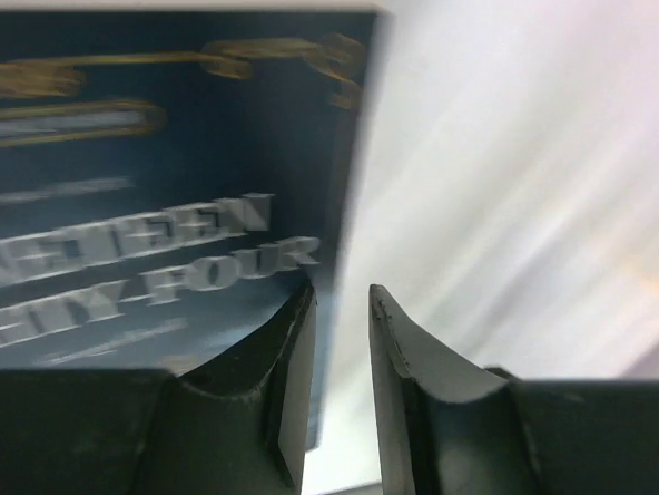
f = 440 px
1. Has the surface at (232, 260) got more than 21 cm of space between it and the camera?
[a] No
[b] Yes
a
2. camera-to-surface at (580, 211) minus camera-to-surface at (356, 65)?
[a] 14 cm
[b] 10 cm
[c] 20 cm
a
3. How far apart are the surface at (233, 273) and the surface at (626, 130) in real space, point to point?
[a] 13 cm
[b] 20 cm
b
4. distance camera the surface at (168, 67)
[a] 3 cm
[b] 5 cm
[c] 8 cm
c
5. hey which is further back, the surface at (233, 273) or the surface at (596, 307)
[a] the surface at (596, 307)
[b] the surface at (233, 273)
a
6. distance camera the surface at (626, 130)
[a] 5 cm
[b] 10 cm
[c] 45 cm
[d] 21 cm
d
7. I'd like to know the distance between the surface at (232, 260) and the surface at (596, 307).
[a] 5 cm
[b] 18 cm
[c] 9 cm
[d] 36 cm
d
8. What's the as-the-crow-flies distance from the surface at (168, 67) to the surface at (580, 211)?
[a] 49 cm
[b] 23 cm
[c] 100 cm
b
